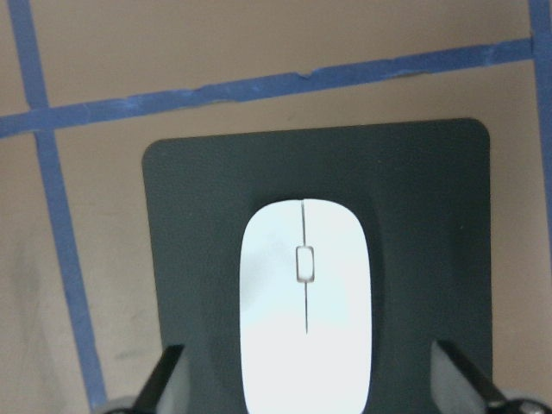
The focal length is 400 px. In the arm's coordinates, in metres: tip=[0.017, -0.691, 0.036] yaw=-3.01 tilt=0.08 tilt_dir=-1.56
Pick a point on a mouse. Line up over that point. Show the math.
Mouse: pixel (305, 297)
Spot straight below the gripper: (303, 333)
Error right in the picture: about 0.001 m
Error up in the picture: about 0.016 m
Picture right, in the arm's axes = (cos(yaw), sin(yaw)) = (cos(-3.01), sin(-3.01)) = (-0.991, -0.131)
Picture up, in the arm's axes = (-sin(yaw), cos(yaw)) = (0.131, -0.991)
Move = error right * picture right + error up * picture up = 0.001 * (-0.991, -0.131) + 0.016 * (0.131, -0.991) = (0.001, -0.016) m
Goal = tip + move = (0.017, -0.691) + (0.001, -0.016) = (0.018, -0.707) m
Length of the move = sqrt(0.001^2 + (-0.016)^2) = 0.016 m
Already lined up (within 0.02 m)? 0.016 < 0.02, so yes
